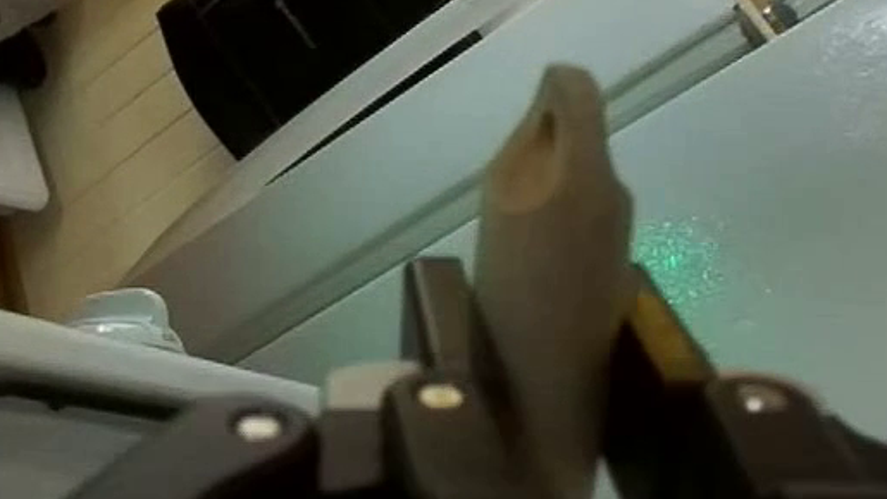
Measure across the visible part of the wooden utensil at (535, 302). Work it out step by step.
Physical span ≈ 1.8 cm
Opposite edges: (476, 302), (629, 302)
Span in pixels = 629 - 476 = 153 px
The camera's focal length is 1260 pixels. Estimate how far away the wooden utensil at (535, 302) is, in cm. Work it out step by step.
Distance from the camera = focal length * physical span / span in pixels = 1260 * 1.8 / 153 = 14.8 cm
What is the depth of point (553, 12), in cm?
65.2
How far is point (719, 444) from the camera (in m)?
0.121
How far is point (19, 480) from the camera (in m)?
0.380
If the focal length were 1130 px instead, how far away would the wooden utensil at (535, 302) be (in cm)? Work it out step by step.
Distance from the camera = focal length * physical span / span in pixels = 1130 * 1.8 / 153 = 13.3 cm
